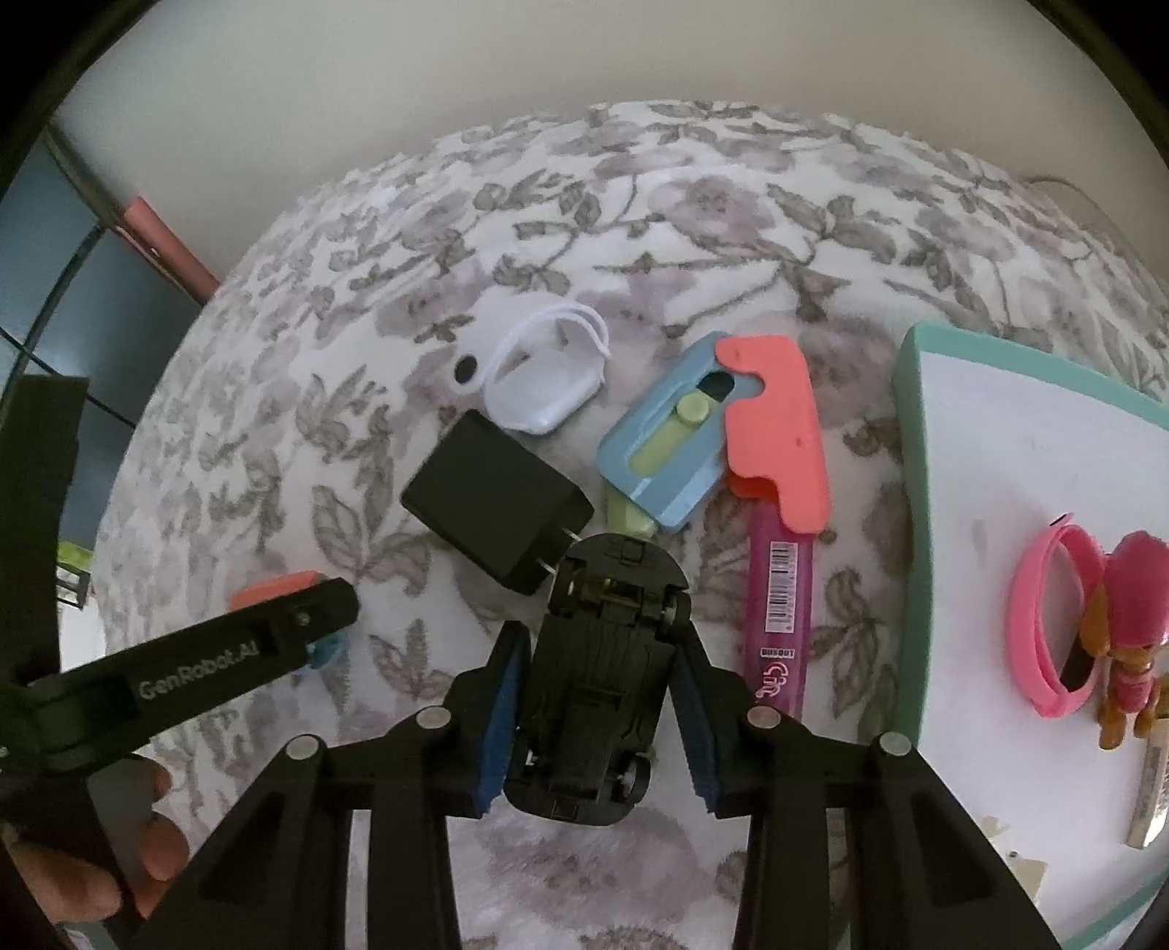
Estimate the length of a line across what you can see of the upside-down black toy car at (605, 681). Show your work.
True span ~ 3.3 cm
Endpoints: (530, 662), (664, 697)
Apparent span = sqrt((664 - 530)**2 + (697 - 662)**2) = 138 px
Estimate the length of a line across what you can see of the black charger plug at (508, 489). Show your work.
True span ~ 3.8 cm
Endpoints: (461, 553), (534, 454)
Apparent span = sqrt((534 - 461)**2 + (553 - 454)**2) = 123 px
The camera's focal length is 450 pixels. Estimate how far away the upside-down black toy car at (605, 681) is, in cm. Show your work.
Distance from the camera = focal length * true span / apparent span = 450 * 3.3 / 138 = 10.8 cm
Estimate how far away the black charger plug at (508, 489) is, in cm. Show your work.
Distance from the camera = focal length * true span / apparent span = 450 * 3.8 / 123 = 13.9 cm
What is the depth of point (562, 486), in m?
0.132
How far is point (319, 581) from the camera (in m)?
0.154
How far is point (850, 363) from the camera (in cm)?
14.5
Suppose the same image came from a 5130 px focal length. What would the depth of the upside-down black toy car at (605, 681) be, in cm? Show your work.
Distance from the camera = focal length * true span / apparent span = 5130 * 3.3 / 138 = 122.7 cm
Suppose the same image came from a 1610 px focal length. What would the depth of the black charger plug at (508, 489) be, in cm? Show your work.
Distance from the camera = focal length * true span / apparent span = 1610 * 3.8 / 123 = 49.7 cm
